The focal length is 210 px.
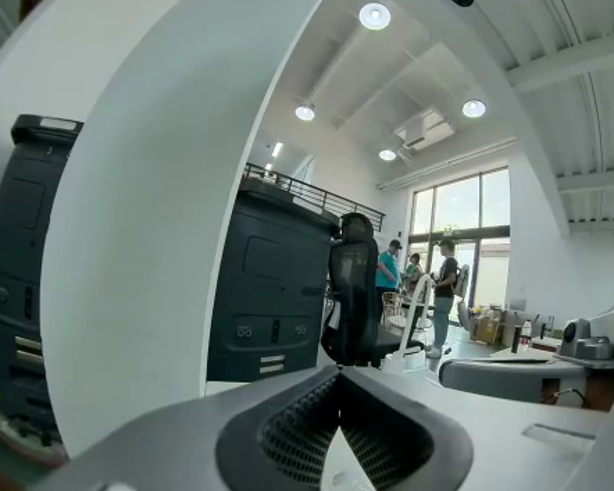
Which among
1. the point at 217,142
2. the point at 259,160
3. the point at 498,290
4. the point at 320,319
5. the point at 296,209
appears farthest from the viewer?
the point at 259,160

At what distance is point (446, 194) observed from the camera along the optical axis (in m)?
5.296

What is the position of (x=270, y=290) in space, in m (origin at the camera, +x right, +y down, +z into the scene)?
(-0.125, 0.148, 0.695)

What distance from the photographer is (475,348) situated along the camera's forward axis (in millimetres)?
2770

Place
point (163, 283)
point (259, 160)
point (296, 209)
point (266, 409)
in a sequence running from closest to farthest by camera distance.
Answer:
point (266, 409), point (163, 283), point (296, 209), point (259, 160)

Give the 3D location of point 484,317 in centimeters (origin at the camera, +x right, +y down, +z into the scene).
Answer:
(338.8, 136.3, 302.4)

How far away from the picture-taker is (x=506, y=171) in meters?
3.647

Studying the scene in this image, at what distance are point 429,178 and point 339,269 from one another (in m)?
5.960

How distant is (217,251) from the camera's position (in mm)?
230

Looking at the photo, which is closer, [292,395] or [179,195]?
[292,395]

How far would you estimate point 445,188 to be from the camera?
5.361m

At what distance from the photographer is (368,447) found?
64 mm

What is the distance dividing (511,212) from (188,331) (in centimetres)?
549.9

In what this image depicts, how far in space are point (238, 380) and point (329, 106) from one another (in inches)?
248.55

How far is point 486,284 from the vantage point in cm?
380.8

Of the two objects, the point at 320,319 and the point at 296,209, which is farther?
the point at 320,319

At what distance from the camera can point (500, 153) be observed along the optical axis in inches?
140.03

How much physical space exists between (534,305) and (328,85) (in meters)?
6.707

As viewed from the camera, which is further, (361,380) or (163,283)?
(163,283)

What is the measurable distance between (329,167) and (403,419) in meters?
6.468

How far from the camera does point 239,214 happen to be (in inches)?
25.54

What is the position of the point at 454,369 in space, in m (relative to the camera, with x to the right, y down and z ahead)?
(0.109, 0.093, 0.117)

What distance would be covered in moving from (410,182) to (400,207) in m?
0.880
